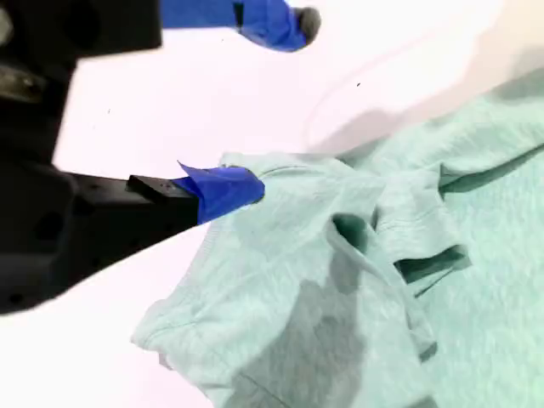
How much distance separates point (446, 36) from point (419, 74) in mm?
19

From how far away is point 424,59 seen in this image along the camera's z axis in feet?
0.503

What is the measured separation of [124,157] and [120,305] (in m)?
0.122

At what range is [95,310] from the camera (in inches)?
8.63

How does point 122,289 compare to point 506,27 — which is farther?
point 122,289

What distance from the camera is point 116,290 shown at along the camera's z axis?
21.5 cm

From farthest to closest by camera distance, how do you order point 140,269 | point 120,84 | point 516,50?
1. point 120,84
2. point 140,269
3. point 516,50

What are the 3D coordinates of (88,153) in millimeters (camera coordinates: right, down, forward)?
(-168, -40, 311)

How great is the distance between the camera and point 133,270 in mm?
213

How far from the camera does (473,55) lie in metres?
0.142

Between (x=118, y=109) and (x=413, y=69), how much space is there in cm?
25.1

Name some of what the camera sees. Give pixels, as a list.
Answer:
- tshirt [357, 297]

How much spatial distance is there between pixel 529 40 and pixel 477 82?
2.1 centimetres

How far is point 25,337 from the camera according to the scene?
25.4 cm

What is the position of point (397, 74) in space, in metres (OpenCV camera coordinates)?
(0.046, -0.058, 0.159)

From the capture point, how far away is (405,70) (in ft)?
0.515

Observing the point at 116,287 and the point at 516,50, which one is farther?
the point at 116,287

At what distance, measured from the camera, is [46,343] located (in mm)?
237
